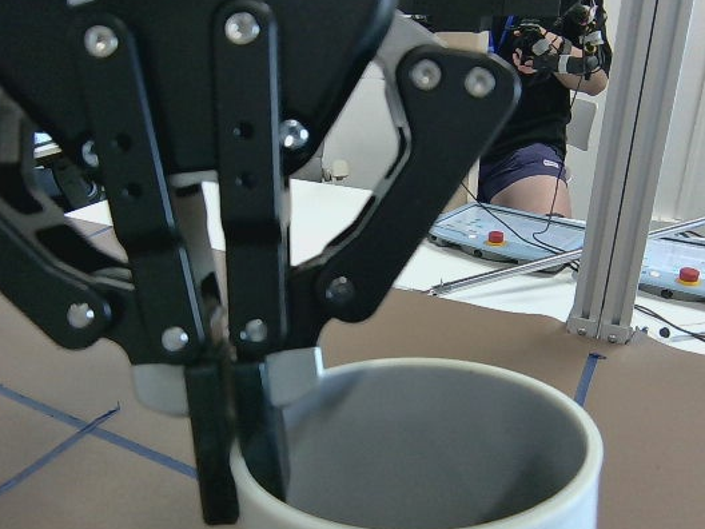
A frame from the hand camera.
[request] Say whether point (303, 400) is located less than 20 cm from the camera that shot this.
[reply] yep
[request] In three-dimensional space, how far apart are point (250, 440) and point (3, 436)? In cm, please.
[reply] 53.1 cm
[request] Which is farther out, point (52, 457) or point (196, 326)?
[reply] point (52, 457)
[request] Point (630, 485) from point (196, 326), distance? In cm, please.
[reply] 48.6 cm
